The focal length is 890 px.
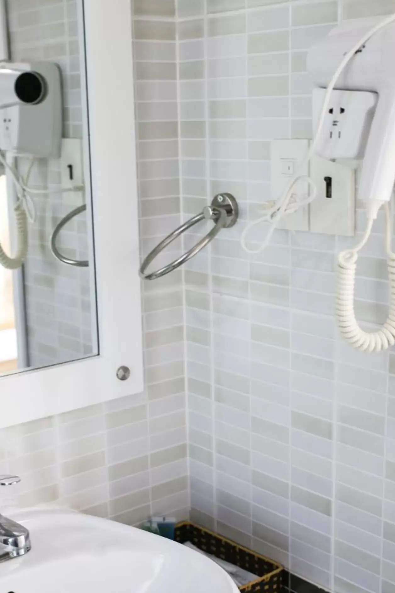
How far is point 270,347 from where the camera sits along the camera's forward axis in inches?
54.4

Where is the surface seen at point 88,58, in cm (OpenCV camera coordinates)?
(-16, -36, 136)

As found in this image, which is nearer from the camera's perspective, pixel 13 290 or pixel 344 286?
pixel 344 286

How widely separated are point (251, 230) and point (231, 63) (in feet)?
0.82

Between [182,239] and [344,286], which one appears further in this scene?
[182,239]

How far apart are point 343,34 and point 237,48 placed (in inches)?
10.8

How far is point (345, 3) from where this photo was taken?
3.87 ft

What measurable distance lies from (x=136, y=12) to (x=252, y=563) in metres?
0.88

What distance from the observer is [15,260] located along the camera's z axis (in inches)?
52.3

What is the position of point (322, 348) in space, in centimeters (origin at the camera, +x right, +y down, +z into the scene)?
(18, 8, 129)

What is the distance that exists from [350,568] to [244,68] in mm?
753

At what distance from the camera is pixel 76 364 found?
1.39 meters

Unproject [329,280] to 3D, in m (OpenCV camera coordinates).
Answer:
(0.18, -0.02, 1.27)

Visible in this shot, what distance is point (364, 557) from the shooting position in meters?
1.28

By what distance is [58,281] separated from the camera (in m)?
1.38

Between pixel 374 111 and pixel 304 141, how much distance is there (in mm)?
189

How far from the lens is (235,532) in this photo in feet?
4.92

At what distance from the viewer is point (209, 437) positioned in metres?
1.53

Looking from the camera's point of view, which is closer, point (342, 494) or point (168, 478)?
point (342, 494)

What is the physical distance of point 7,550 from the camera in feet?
4.09

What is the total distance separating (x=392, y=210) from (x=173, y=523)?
0.66 metres
